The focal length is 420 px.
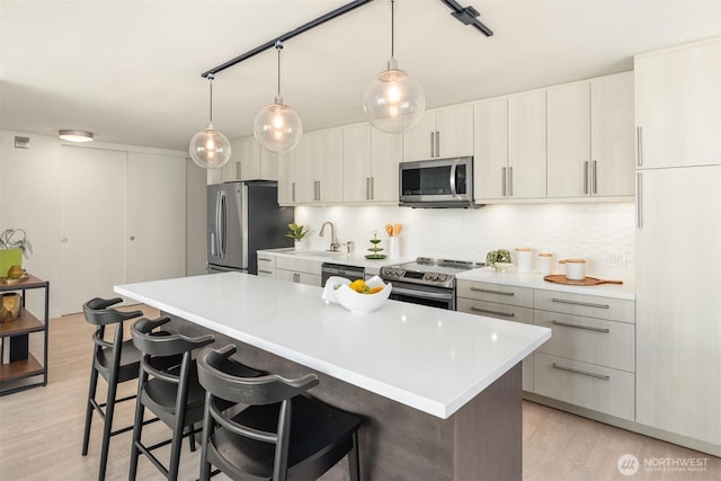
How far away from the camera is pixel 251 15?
214 centimetres

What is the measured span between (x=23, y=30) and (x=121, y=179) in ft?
13.5

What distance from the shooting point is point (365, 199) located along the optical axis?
14.5 feet

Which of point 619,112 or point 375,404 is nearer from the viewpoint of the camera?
point 375,404

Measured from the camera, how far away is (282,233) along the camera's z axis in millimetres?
5531

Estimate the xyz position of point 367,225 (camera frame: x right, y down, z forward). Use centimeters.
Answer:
(8, -17, 486)

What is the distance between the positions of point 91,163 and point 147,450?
515cm

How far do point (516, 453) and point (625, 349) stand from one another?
4.39 feet

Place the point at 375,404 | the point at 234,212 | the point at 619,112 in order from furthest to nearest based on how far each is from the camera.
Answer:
the point at 234,212, the point at 619,112, the point at 375,404

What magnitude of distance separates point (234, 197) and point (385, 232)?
1967 mm

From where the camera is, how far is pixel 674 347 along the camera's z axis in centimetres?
251

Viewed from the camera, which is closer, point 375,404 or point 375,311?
point 375,404

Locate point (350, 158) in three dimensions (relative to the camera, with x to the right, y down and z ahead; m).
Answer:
(-0.10, -0.89, 4.55)

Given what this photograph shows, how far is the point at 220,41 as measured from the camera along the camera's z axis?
8.05ft

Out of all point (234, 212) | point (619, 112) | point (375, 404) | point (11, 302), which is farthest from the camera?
point (234, 212)

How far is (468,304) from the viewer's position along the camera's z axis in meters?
3.34

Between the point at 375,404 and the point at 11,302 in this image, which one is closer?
the point at 375,404

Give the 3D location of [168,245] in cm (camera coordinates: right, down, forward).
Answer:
(-305, 7, 667)

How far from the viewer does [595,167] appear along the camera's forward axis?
2.99 m

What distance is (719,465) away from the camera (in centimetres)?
238

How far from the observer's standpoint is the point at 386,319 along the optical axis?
198 cm

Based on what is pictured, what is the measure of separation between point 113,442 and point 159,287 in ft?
3.21

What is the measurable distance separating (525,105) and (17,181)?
593cm
